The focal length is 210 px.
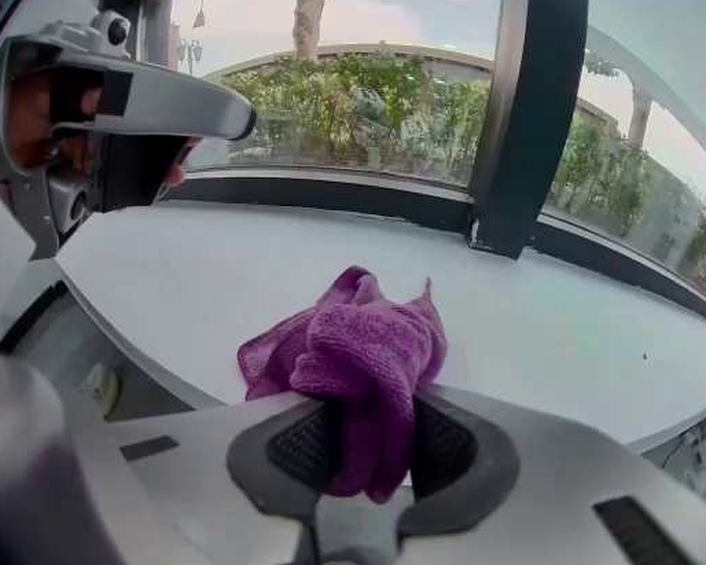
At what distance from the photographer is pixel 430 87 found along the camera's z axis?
0.24 meters

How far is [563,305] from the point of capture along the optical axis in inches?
6.89

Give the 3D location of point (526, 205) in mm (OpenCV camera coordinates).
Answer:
(211, -94, 193)

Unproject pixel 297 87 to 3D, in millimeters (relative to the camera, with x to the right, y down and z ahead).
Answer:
(-114, -360, 297)

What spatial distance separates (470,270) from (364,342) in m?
0.20

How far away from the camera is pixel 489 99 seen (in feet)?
0.67

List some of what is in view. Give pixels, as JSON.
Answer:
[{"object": "upright mullion", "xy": [524, 84]}]

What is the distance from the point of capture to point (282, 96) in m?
0.31

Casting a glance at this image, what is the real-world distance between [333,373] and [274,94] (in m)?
0.49

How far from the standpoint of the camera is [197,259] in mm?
246

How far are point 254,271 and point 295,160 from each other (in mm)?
283

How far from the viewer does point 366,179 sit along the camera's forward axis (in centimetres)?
32.0

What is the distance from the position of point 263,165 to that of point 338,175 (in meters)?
0.20

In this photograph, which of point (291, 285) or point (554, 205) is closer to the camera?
point (291, 285)

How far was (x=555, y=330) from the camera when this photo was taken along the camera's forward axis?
0.15 metres

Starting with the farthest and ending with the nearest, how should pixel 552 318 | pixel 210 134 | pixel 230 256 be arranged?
pixel 230 256 → pixel 552 318 → pixel 210 134

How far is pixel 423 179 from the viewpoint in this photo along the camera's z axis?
1.083 ft

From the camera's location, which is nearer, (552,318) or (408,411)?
(408,411)
